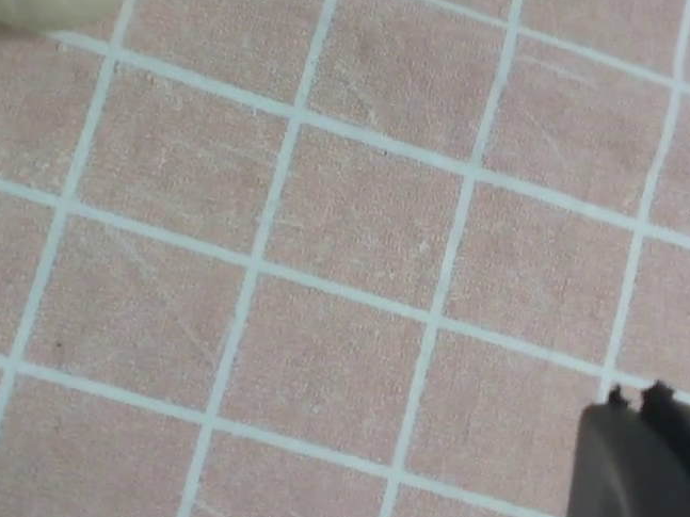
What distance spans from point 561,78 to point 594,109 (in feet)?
0.04

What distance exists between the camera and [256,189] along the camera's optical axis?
25.2 centimetres

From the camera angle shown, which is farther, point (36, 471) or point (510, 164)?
point (510, 164)

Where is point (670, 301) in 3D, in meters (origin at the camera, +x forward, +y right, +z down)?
(0.275, 0.088, 0.012)

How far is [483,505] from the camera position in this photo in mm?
255

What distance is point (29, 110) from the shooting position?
9.45 inches

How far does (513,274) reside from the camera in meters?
0.27

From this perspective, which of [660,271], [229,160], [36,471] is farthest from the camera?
[660,271]

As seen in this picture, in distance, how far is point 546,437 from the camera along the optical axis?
10.30 inches

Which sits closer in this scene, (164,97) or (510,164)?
(164,97)

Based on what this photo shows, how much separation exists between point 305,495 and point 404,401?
0.115 feet

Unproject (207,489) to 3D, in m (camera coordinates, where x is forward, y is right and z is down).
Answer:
(0.239, -0.034, 0.058)

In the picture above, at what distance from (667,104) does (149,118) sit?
14.5 centimetres

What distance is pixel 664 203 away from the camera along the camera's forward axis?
0.915 ft

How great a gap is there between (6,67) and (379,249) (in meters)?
0.11

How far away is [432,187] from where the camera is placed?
0.26 metres

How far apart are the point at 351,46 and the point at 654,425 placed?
0.18 meters

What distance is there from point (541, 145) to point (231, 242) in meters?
0.09

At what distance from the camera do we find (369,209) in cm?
25.8

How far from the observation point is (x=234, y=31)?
25.5 cm

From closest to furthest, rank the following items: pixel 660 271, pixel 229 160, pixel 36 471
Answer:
1. pixel 36 471
2. pixel 229 160
3. pixel 660 271

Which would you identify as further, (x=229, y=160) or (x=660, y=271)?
(x=660, y=271)

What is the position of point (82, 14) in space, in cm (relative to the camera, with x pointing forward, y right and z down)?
(22.7, -6.3, -5.9)
